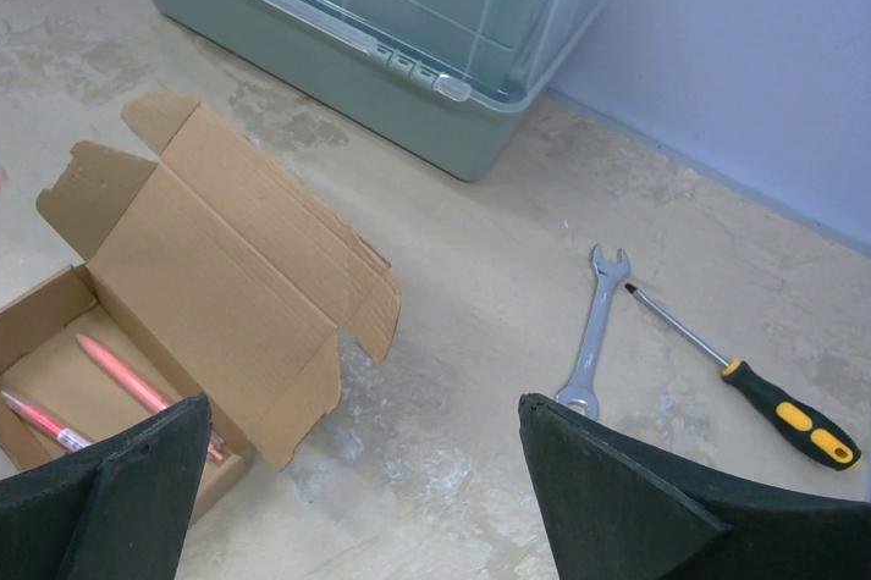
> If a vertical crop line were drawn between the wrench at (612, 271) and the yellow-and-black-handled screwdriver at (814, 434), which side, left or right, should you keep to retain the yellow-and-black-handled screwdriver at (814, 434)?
Right.
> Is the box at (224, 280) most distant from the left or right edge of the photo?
Right.
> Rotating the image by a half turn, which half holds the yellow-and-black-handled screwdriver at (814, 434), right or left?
Left.
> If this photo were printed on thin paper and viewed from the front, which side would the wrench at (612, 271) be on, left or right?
Right.
